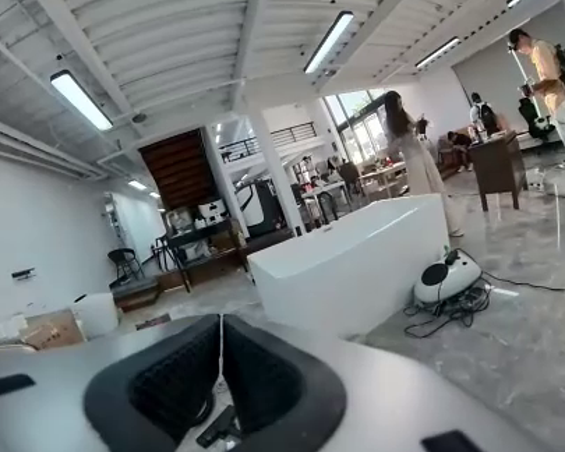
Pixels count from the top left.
In this image, the depth of point [148, 313] is roughly 2.34 m.
Point [276, 91] has a depth from the camera of 3.75 m.
In this image, the depth of point [328, 92] is roughly 4.14 m.
The estimated distance from point [328, 92] to point [83, 232] is 5.56 m.
Comparing point [274, 35] and point [152, 170], the smaller distance from the camera belongs to point [274, 35].
